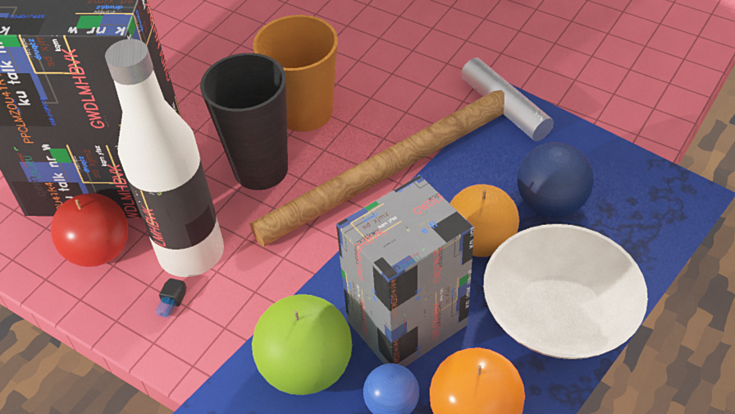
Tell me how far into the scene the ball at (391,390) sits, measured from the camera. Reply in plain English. It's 67.3 cm away.
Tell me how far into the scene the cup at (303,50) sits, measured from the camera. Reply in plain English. It's 90.4 cm away.
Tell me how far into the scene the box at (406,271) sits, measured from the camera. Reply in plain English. It's 63.3 cm away.
